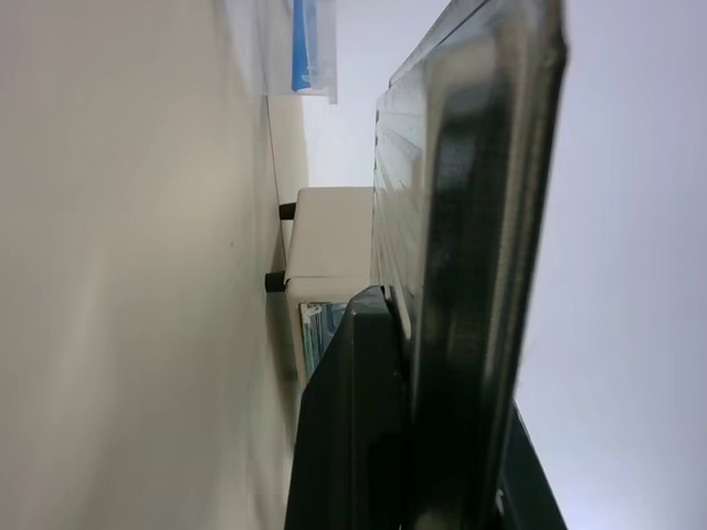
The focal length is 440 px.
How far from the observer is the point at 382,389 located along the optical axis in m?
0.06

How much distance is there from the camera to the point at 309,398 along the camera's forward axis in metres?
0.06

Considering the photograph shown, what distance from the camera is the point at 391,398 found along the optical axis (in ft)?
0.20

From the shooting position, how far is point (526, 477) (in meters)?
0.06

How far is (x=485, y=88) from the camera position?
1.96 inches
